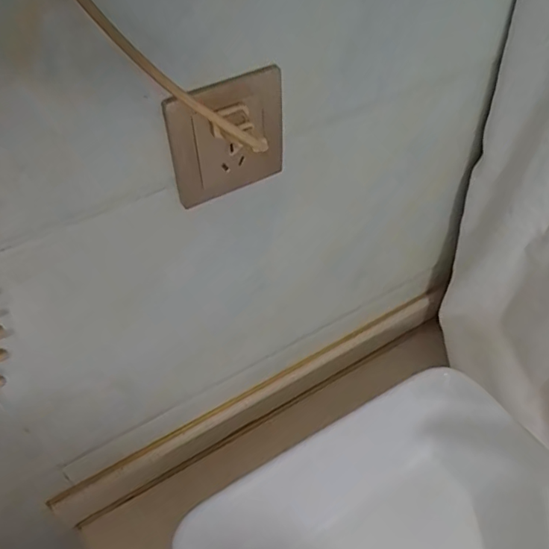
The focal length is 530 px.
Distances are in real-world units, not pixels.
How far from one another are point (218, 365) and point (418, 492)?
10.12 inches

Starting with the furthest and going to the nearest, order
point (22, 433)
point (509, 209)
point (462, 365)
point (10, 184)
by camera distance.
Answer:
point (462, 365), point (509, 209), point (22, 433), point (10, 184)

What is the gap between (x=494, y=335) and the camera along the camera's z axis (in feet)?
2.192

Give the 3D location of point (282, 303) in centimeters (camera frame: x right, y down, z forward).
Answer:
(0.8, 3.2, 57.3)

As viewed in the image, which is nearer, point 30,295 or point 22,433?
point 30,295

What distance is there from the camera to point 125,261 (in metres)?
0.412

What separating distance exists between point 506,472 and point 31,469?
49.1 centimetres

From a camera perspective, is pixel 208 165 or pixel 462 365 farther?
pixel 462 365

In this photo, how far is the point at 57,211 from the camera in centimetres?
34.8

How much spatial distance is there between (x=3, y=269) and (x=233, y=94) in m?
0.194

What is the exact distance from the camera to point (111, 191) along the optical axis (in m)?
0.362

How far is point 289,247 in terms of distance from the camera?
19.94 inches

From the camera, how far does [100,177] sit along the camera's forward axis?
0.352 m

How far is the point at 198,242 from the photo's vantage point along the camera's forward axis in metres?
0.434

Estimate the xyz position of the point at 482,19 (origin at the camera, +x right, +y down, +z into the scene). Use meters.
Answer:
(0.171, -0.210, 0.435)

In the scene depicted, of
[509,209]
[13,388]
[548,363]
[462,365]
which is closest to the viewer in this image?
[13,388]

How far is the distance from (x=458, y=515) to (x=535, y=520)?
76 mm

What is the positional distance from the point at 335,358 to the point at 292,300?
169 millimetres

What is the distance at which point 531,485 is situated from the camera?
55.5cm

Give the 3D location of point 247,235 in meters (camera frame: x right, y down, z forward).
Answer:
(-0.024, -0.034, 0.461)

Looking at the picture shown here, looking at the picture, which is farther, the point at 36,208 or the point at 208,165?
the point at 208,165

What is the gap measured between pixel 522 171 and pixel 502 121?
0.173 feet

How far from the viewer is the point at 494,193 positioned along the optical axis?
0.555 metres
